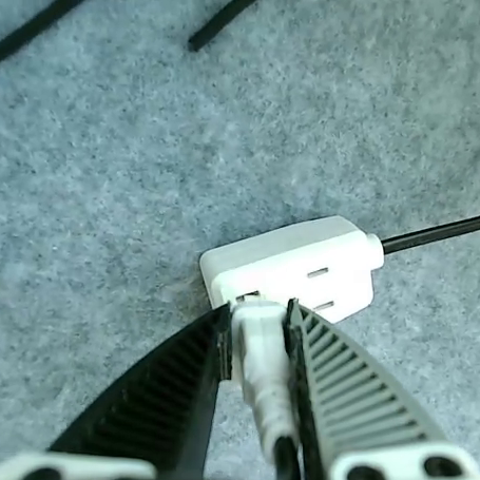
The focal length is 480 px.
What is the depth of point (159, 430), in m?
0.085
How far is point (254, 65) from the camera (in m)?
0.135
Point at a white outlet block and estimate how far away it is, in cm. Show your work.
Pixel: (295, 265)
Edges: (208, 296), (382, 258)
Span in pixels = sqrt((382 - 208)^2 + (296 - 258)^2) = 178 px
Physical span ≈ 5.5 cm
Depth = focal length * physical span / span in pixels = 480 * 5.5 / 178 = 14.8 cm
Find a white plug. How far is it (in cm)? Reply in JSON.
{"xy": [264, 364], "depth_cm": 11.2}
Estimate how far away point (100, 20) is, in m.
0.120
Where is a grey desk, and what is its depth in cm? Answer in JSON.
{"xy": [91, 158], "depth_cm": 12.9}
